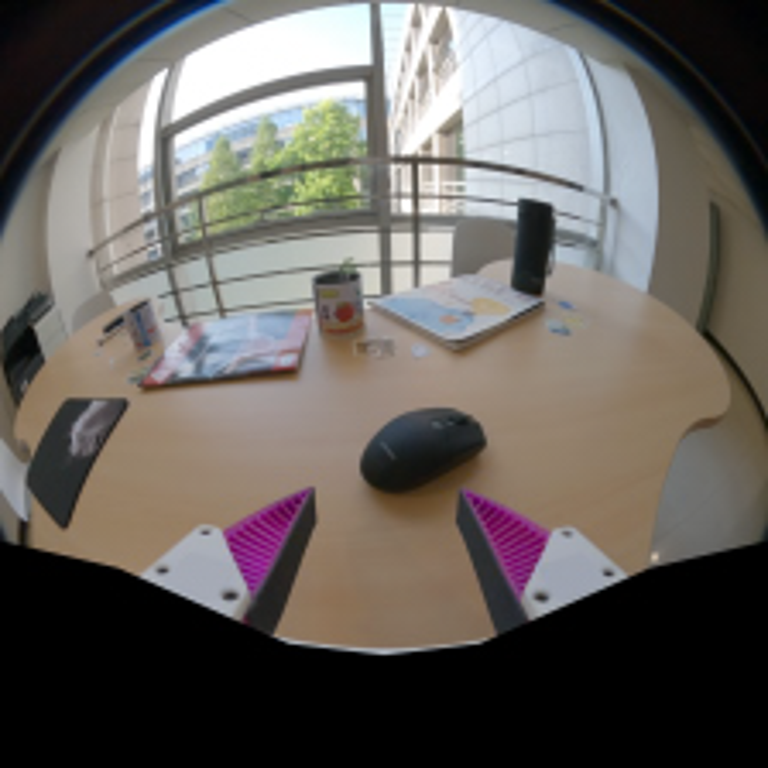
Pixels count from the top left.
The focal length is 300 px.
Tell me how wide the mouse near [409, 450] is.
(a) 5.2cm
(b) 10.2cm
(a)
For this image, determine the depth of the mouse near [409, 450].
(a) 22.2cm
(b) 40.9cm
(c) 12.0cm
(a)
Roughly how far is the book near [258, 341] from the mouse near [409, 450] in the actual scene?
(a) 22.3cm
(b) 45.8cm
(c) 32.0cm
(c)
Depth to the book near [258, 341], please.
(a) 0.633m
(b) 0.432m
(b)
